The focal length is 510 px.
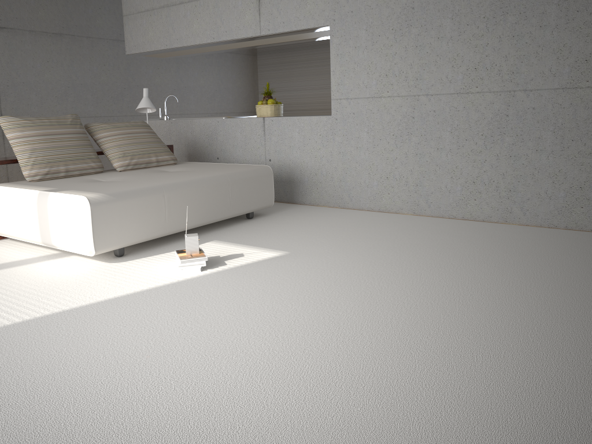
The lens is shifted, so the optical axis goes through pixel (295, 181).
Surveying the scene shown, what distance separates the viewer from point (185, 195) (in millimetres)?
4344

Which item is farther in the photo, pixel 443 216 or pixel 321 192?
pixel 321 192

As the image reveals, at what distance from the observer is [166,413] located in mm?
1849

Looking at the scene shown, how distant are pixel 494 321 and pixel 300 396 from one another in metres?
1.16

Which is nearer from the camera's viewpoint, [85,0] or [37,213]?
[37,213]

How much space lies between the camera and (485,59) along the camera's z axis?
15.0ft

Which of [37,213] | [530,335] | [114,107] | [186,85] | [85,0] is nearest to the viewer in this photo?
[530,335]

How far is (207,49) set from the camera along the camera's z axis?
278 inches

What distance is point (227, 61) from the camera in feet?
34.2

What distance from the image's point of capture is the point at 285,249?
4.01 m

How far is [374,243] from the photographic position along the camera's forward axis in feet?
13.4

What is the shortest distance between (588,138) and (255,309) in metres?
3.13

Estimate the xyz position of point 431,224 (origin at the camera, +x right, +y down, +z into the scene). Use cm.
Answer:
(125, 40, 472)

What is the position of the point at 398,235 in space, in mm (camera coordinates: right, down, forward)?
(868, 458, 4348)

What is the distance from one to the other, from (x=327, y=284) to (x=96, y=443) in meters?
1.72

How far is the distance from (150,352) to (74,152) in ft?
10.3

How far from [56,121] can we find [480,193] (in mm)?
4101

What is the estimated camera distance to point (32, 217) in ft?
13.3

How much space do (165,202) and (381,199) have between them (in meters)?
2.28

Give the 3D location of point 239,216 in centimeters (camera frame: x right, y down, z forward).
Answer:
(-60, 37, 535)

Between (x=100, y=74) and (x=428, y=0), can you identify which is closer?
(x=428, y=0)

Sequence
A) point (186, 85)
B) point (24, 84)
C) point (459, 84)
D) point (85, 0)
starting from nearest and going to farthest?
1. point (459, 84)
2. point (24, 84)
3. point (85, 0)
4. point (186, 85)

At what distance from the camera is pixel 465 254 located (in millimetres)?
3723
